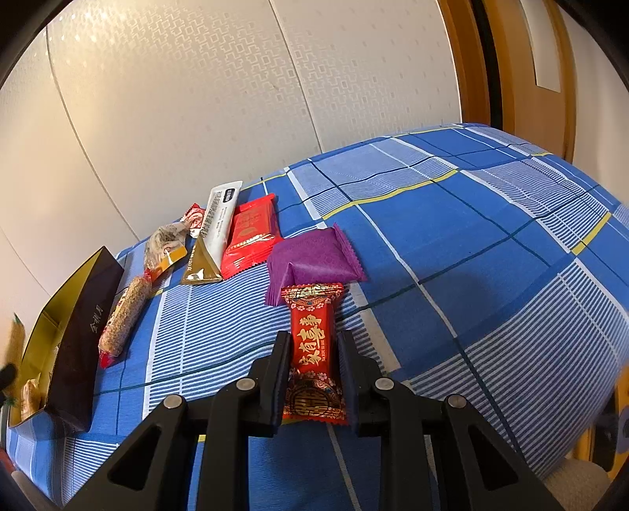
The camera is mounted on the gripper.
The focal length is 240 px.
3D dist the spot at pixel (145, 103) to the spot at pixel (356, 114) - 0.365 m
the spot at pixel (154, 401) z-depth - 0.129 m
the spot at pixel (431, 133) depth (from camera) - 0.317 m
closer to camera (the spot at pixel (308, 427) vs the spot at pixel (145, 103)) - the spot at pixel (308, 427)
